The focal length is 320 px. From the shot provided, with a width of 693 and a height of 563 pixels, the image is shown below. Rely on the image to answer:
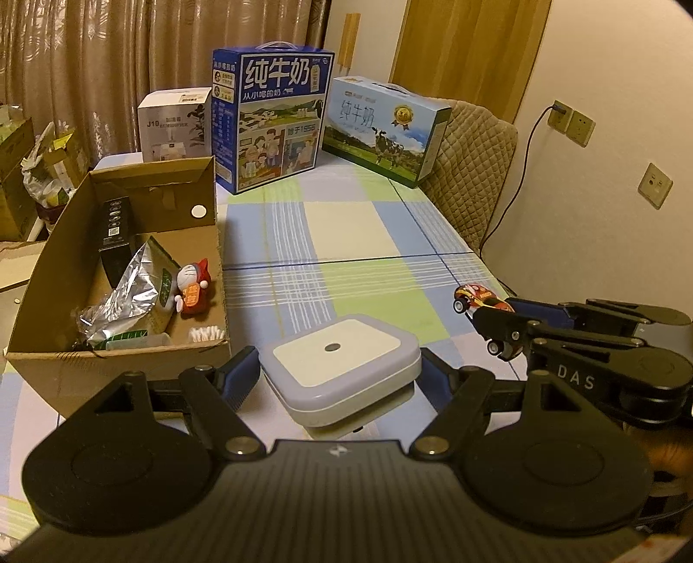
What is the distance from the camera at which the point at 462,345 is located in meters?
0.424

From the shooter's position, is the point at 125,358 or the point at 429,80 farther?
the point at 429,80

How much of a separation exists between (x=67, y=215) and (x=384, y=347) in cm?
42.4

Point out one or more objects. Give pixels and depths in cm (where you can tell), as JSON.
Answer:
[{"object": "car", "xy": [477, 299], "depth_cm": 20.8}, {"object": "open cardboard box", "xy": [217, 260]}, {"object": "silver foil bag", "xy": [130, 299], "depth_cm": 32.0}, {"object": "white box", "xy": [173, 126], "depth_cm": 49.9}, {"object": "padded chair", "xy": [477, 173], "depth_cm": 96.5}, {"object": "red-hooded figurine", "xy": [195, 286], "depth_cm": 36.8}]

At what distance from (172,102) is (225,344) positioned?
0.496m

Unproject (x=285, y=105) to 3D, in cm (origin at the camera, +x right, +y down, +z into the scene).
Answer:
(-10.0, -32.2, 55.3)

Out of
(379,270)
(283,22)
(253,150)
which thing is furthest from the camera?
(283,22)

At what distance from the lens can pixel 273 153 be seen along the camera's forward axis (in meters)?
0.610

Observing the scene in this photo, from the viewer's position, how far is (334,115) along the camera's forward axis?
2.435 ft

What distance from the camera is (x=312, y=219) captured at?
0.586 meters

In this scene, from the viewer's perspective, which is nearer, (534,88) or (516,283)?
(534,88)

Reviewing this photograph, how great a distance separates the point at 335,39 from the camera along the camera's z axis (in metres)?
1.109

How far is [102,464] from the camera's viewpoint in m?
0.043

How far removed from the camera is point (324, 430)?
0.364 ft

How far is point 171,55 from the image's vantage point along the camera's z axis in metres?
1.124

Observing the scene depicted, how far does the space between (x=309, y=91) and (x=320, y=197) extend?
0.727 ft

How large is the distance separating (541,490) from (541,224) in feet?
3.564

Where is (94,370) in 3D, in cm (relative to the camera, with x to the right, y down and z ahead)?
(-19.3, 7.6, 19.4)
